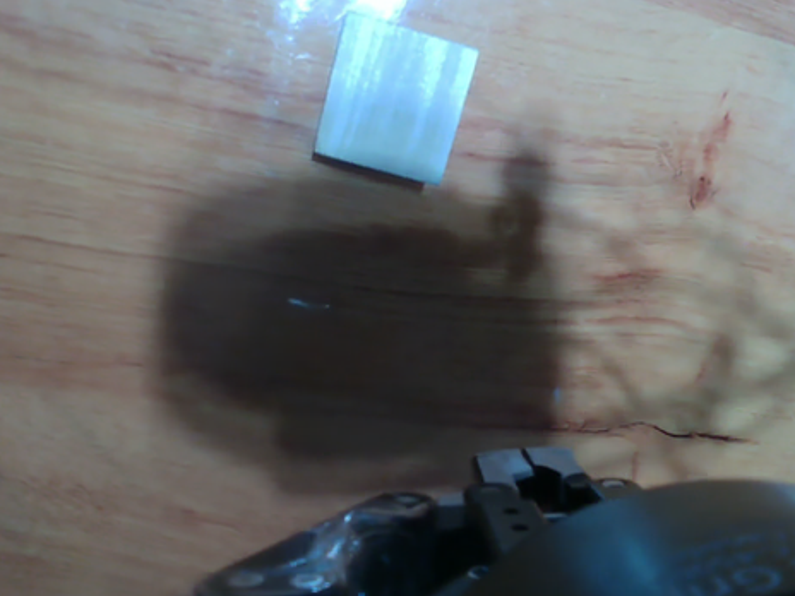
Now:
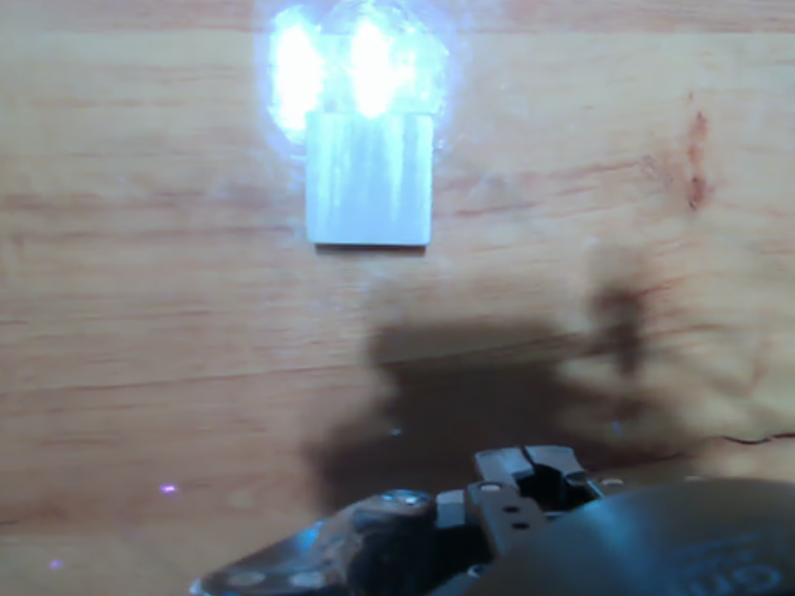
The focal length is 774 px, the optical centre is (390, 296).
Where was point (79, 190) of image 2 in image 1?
[69, 24]
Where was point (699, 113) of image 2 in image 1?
[727, 114]
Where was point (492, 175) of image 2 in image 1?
[511, 123]
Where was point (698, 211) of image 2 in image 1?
[695, 210]
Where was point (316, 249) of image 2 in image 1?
[312, 155]
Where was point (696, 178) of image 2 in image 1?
[704, 178]
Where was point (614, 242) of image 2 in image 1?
[609, 221]
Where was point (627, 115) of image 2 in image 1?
[659, 97]
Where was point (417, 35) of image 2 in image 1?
out of view
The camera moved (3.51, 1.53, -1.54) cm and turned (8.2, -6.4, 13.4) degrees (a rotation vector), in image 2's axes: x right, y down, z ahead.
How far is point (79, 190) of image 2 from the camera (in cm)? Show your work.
Match in image 1: (69, 24)
Lens distortion: small
With the camera's turn undone = (69, 24) rotated by (-8.2, 6.4, -13.4) degrees = (137, 216)
Shift in x = 137 − 79 = 58 px
Pixels from centre = 137 − 390 = -253 px
Depth = (focal length × move right − pixels from centre × move ahead) / shift = (774 × 3.51 − (-253) × (-1.54)) / 58 = (2716.74 − 389.62) / 58 = 2327.12 / 58 = 40.1 cm
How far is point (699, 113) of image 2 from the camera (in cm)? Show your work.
Match in image 1: (727, 114)
Lens distortion: small
With the camera's turn undone = (727, 114) rotated by (-8.2, 6.4, -13.4) degrees = (781, 136)
Shift in x = 781 − 699 = 82 px
Pixels from centre = 781 − 390 = 391 px
Depth = (focal length × move right − pixels from centre × move ahead) / shift = (774 × 3.51 − 391 × (-1.54)) / 82 = (2716.74 − (-602.14)) / 82 = 3318.88 / 82 = 40.5 cm
